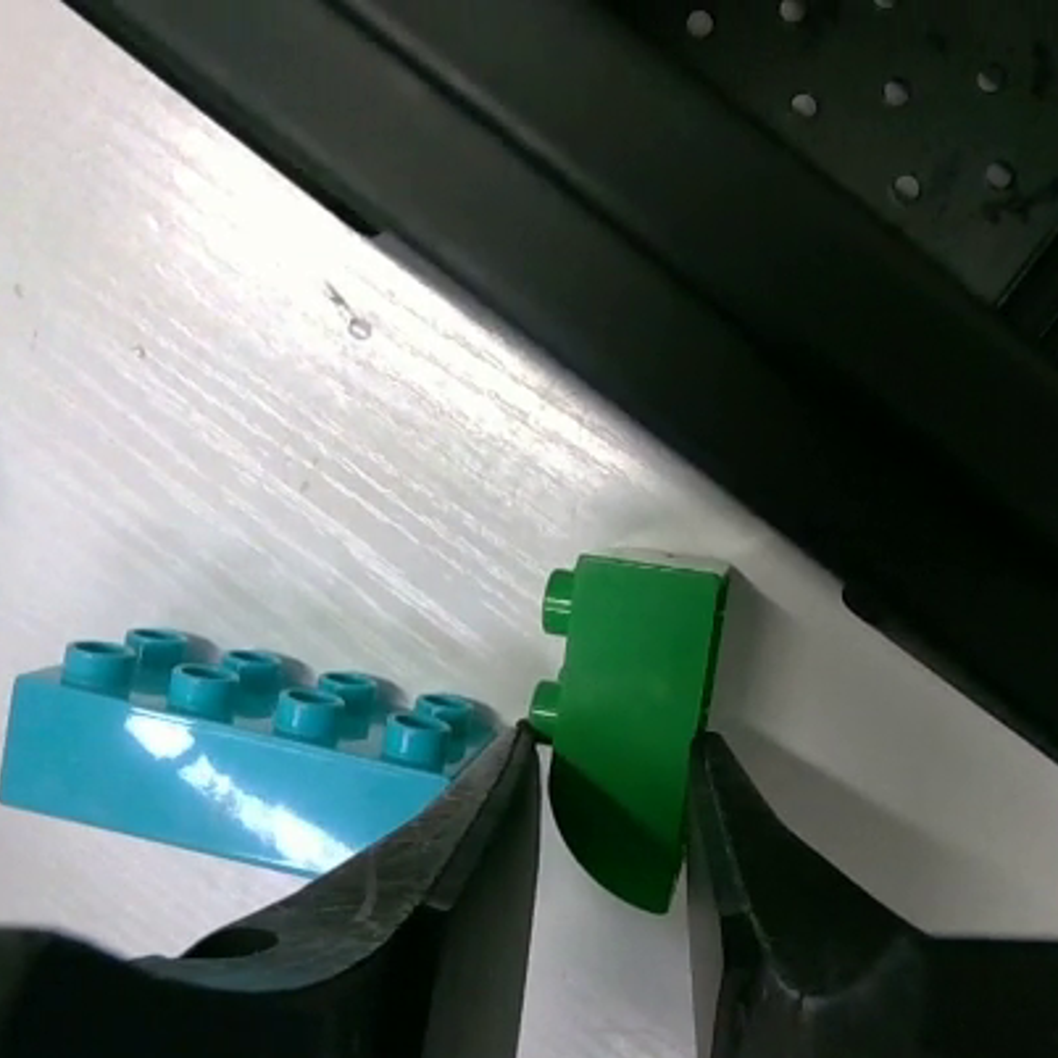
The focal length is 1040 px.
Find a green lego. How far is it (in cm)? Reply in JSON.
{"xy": [638, 617], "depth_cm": 14.0}
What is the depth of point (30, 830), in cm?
17.8
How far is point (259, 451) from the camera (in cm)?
16.8
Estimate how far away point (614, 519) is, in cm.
16.7
